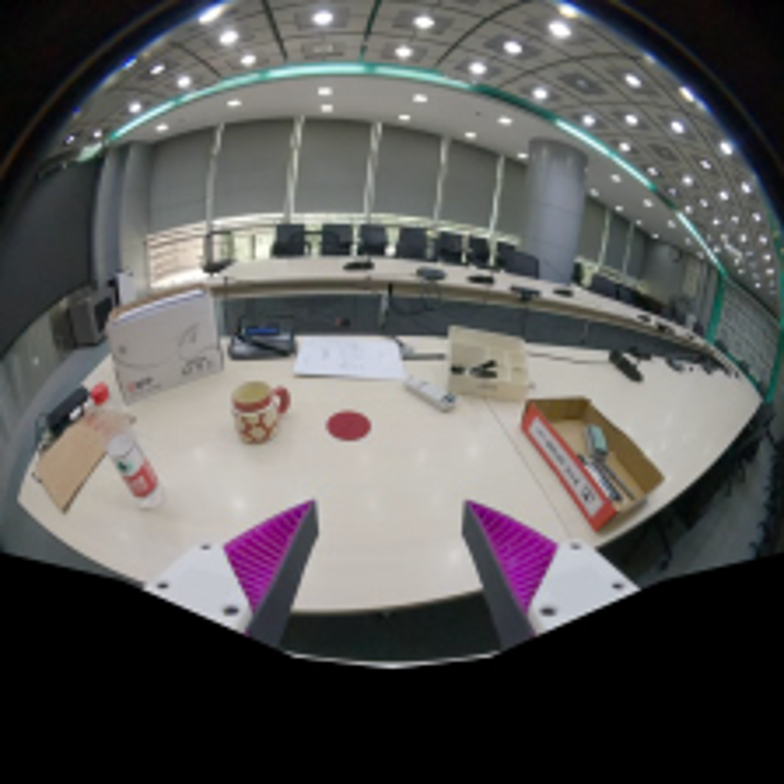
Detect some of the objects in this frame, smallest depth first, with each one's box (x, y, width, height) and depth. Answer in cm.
- patterned ceramic mug: [231, 382, 59, 62]; 50.6 cm
- white cardboard box: [108, 287, 116, 115]; 58.4 cm
- red round coaster: [326, 413, 45, 28]; 61.9 cm
- white remote control: [406, 378, 49, 35]; 69.2 cm
- beige storage box: [448, 326, 80, 76]; 81.3 cm
- white paper sheet: [294, 336, 108, 42]; 84.0 cm
- black office chair: [588, 276, 28, 22]; 336.6 cm
- black office chair: [504, 252, 35, 28]; 338.4 cm
- black office chair: [616, 284, 21, 20]; 350.6 cm
- black office chair: [322, 224, 32, 32]; 399.7 cm
- black office chair: [203, 231, 31, 45]; 399.9 cm
- black office chair: [273, 224, 39, 35]; 401.6 cm
- black office chair: [357, 224, 31, 32]; 472.0 cm
- black office chair: [396, 228, 31, 31]; 484.3 cm
- black office chair: [434, 231, 28, 35]; 525.7 cm
- black office chair: [466, 234, 24, 36]; 559.9 cm
- black office chair: [494, 242, 24, 28]; 575.7 cm

